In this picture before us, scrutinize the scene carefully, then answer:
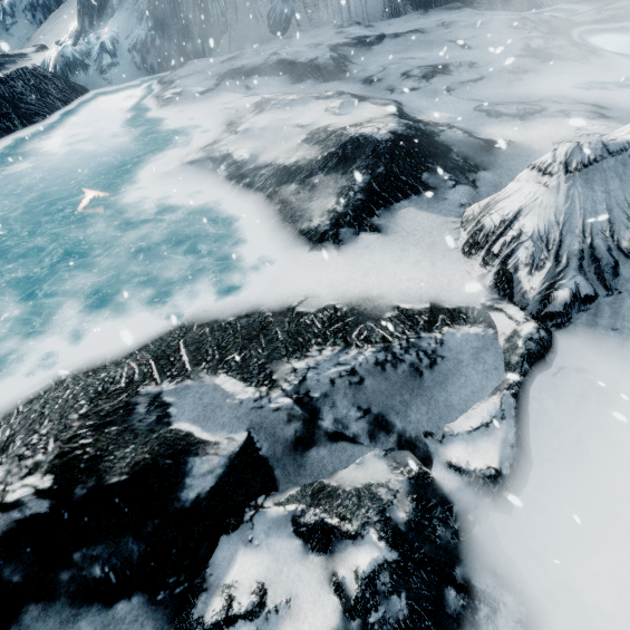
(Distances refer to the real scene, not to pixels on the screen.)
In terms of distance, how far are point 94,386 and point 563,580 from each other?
14.1 feet

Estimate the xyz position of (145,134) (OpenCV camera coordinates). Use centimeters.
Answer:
(-511, -547, 1083)

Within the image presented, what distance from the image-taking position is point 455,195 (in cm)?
582

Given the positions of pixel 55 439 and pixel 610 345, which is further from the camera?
pixel 610 345

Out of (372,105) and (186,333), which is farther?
(372,105)

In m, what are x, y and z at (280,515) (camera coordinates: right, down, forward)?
(-0.26, 1.51, 2.73)

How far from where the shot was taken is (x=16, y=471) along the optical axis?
2685 mm

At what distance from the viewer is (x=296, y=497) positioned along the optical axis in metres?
2.84

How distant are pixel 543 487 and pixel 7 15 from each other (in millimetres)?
34855

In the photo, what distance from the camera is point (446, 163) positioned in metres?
6.25

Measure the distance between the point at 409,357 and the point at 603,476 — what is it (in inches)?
75.8

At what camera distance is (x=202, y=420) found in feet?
10.5

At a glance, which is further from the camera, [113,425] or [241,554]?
[113,425]

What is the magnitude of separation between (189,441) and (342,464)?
1309 mm

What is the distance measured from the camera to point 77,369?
14.6 feet

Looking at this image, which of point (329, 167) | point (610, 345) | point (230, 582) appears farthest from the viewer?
point (329, 167)

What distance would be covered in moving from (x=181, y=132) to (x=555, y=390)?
36.5ft

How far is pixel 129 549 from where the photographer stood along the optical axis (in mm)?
2526

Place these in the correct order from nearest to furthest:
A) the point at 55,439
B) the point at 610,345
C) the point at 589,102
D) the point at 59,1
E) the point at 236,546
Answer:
the point at 236,546 → the point at 55,439 → the point at 610,345 → the point at 589,102 → the point at 59,1

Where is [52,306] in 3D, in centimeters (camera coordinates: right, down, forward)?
(-413, -15, 576)

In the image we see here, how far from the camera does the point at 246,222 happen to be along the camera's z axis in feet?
21.5

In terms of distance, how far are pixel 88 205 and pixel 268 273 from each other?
5.32m

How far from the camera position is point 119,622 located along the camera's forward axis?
2.35 m
